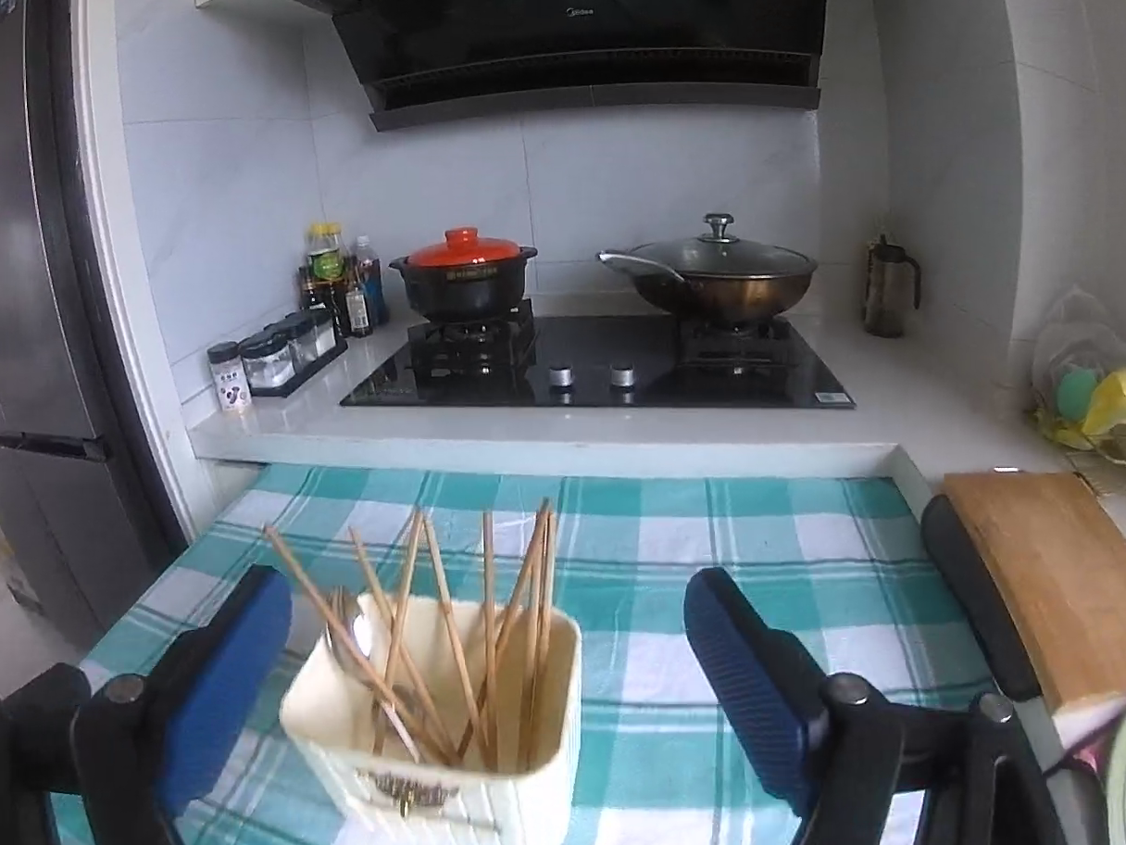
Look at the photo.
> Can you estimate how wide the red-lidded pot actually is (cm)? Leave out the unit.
20.5
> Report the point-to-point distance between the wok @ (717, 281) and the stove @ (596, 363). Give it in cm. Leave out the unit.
24.4
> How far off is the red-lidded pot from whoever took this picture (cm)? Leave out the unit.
87.2
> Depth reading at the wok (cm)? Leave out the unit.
72.2
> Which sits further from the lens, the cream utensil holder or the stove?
stove
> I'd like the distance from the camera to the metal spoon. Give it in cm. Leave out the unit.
35.8
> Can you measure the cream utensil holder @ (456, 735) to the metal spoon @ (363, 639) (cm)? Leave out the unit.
9.8
